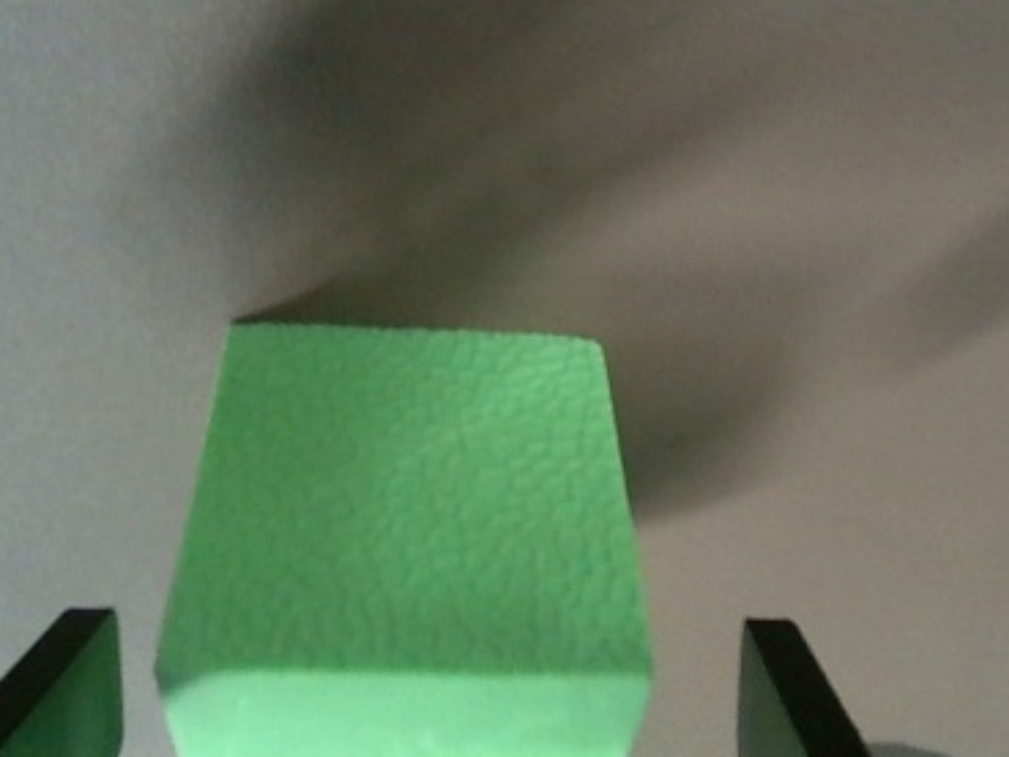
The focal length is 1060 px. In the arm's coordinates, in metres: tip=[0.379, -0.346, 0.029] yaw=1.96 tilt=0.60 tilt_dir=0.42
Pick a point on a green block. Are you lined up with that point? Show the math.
Green block: at (408, 668)
Spot straight below the gripper: (431, 671)
Gap right in the picture: about 0.000 m
Gap up in the picture: about 0.036 m
Picture right, in the arm's axes = (cos(yaw), sin(yaw)) = (cos(1.96), sin(1.96)) = (-0.379, 0.925)
Picture up, in the arm's axes = (-sin(yaw), cos(yaw)) = (-0.925, -0.379)
Move = gap right * picture right + gap up * picture up = 0.000 * (-0.379, 0.925) + 0.036 * (-0.925, -0.379) = (-0.033, -0.014) m
Goal = tip + move = (0.379, -0.346) + (-0.033, -0.014) = (0.346, -0.360) m
Distance to move = sqrt((-0.033)^2 + (-0.014)^2) = 0.036 m
Lined up (within 0.02 m)? 0.036 >= 0.02, so no
